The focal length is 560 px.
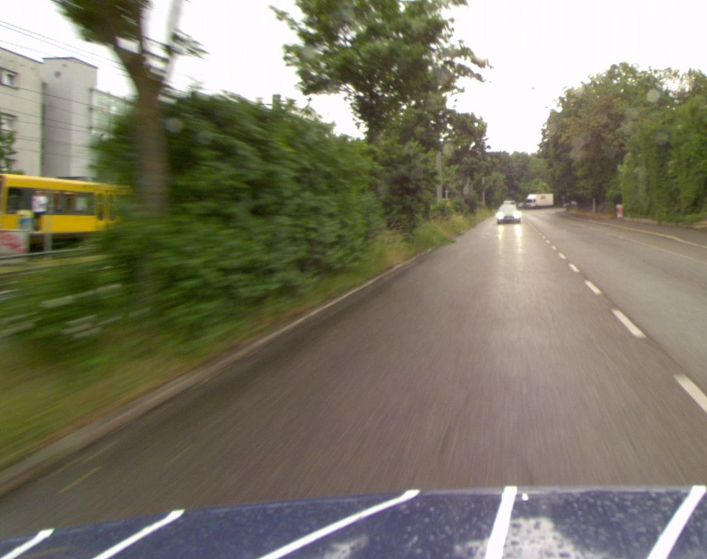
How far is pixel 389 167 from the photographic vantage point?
1804 cm

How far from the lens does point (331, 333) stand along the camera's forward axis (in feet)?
26.5

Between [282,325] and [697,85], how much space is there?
53190 mm

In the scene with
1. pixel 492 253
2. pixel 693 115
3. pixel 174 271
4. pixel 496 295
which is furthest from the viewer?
pixel 693 115

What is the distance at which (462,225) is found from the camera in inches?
1268

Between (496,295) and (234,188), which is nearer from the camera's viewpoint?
(234,188)

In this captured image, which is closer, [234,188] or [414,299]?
[234,188]

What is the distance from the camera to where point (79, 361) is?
5.98 m

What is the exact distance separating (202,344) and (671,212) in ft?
85.5

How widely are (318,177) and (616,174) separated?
139 feet

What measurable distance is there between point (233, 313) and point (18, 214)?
80.3 ft

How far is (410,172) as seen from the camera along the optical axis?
1784cm

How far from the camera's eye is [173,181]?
7549 millimetres

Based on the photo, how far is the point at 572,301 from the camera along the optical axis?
897 cm

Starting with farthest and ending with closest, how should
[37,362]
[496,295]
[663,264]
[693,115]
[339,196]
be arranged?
[693,115]
[663,264]
[339,196]
[496,295]
[37,362]

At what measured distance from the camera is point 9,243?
20919 mm

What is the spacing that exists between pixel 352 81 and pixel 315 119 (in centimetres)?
597

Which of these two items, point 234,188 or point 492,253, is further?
point 492,253

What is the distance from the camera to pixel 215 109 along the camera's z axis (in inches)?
297

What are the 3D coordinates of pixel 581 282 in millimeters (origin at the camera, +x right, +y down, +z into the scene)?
(4690, 131, 10805)

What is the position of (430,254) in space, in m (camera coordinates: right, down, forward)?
(2.68, -0.82, 18.85)

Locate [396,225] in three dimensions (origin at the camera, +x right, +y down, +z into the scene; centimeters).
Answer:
(148, -169, 1791)

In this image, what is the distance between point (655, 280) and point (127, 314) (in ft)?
30.3
